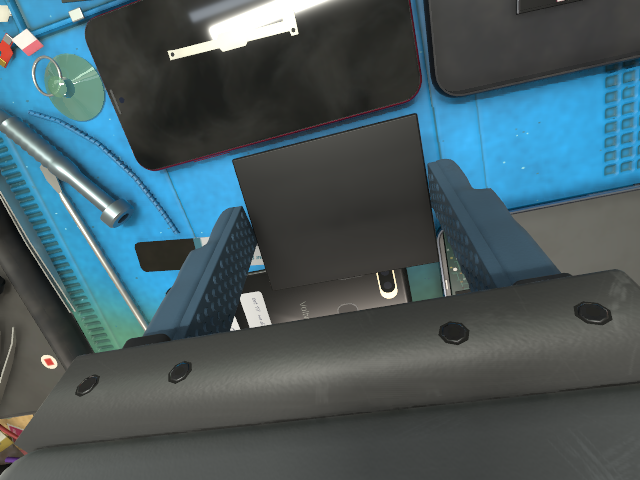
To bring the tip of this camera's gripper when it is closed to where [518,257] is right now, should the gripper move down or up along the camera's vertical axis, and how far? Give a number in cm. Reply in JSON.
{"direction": "down", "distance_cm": 2.0}

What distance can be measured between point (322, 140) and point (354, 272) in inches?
2.36

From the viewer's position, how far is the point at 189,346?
0.233 feet

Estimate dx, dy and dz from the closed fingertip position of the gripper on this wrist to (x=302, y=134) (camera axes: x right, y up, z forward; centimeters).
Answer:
(-1.6, 4.0, 3.1)

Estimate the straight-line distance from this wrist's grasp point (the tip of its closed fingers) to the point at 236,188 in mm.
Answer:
72

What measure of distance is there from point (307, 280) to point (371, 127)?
0.240 ft

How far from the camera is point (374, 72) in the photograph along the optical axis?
0.16 m

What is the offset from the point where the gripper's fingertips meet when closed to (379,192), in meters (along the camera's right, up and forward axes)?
(0.018, 0.005, -0.005)

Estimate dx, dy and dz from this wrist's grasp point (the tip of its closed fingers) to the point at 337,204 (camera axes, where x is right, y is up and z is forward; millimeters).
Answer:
(1, 0, -2)

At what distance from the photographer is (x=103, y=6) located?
0.553 feet

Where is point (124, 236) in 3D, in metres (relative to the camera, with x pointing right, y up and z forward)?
(-0.121, 0.002, 0.215)

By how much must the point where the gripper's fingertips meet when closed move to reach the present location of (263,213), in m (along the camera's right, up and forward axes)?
(-0.032, -0.004, 0.003)

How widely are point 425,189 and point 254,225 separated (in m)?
0.08

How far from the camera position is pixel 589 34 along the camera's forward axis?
15.4 cm

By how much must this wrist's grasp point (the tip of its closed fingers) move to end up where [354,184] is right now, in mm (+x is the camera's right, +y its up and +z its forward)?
(8, 8, -5)

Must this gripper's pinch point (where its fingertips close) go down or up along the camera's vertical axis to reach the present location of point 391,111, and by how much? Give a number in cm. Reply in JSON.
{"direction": "up", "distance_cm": 4.9}

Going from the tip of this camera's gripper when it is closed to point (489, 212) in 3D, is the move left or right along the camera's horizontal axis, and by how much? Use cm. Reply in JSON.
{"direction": "right", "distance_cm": 4.3}

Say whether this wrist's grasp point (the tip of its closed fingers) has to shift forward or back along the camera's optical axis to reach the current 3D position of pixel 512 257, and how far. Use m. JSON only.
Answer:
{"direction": "back", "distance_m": 0.068}

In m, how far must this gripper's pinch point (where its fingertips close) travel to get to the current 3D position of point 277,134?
0.05

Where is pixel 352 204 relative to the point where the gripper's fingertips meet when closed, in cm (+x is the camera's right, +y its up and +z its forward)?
(0.7, 0.0, -0.3)
